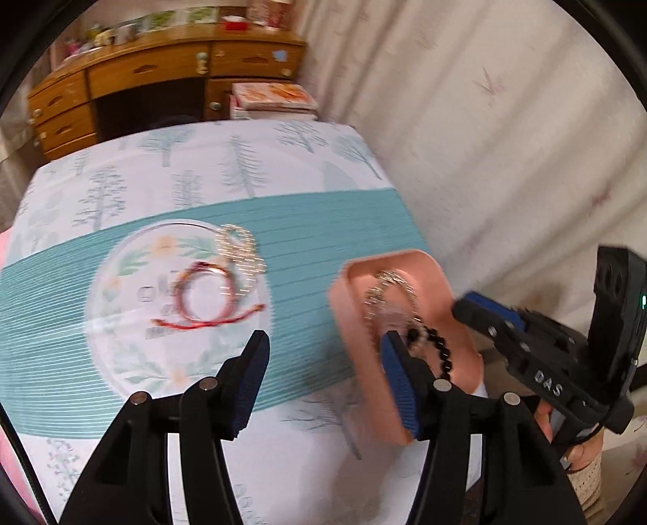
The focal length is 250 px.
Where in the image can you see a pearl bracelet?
[241,250]

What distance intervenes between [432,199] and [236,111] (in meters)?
0.60

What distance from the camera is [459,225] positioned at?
39.8 cm

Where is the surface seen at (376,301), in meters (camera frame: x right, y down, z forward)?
(0.060, 0.030, 0.269)

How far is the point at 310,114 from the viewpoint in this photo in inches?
26.66

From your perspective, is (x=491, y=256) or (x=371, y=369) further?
(x=491, y=256)

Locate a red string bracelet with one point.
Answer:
[206,299]

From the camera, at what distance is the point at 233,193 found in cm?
28.3

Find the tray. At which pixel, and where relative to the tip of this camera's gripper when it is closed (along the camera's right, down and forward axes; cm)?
[344,307], offset (2.1, -0.4, 9.7)

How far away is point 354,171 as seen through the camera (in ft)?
1.21

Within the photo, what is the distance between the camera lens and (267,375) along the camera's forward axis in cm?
20.6

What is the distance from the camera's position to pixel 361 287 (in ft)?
0.89

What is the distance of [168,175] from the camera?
265mm

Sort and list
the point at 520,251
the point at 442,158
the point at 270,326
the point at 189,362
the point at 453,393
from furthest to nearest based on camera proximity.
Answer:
the point at 442,158, the point at 520,251, the point at 270,326, the point at 189,362, the point at 453,393

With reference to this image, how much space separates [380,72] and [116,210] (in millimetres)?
568

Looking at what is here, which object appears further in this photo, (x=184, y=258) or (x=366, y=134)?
(x=366, y=134)

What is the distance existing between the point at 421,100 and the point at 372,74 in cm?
17.5

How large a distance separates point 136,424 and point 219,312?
0.567ft

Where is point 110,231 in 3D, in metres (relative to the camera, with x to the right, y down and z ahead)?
(-0.247, -0.050, 0.209)

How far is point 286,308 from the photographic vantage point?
241mm
